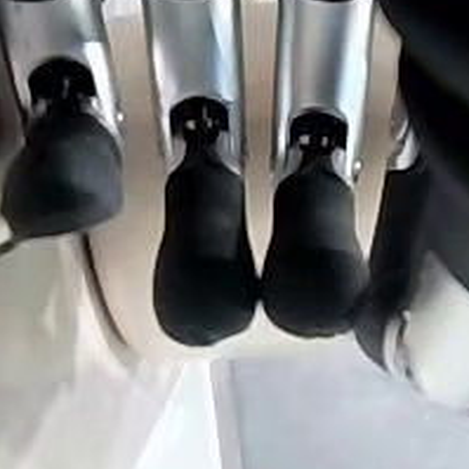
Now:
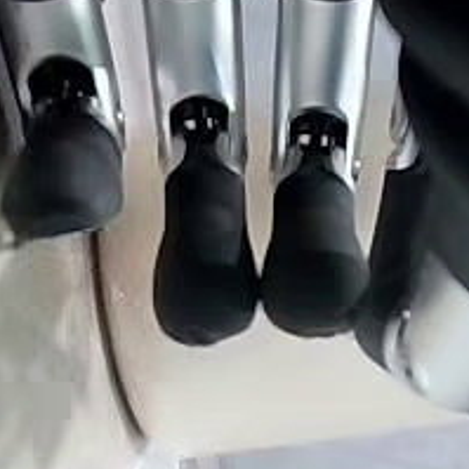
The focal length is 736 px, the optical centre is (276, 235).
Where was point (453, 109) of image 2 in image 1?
on the gripper
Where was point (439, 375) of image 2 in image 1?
on the gripper
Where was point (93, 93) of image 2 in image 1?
on the gripper
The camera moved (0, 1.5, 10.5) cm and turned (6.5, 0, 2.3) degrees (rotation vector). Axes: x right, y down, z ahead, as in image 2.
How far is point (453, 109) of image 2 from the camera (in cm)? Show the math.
Match in image 1: it moves with the camera, so can't triangulate
Estimated depth ≈ 7.1 cm
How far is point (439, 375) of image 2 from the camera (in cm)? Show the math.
Match in image 1: it moves with the camera, so can't triangulate
Estimated depth ≈ 11.0 cm
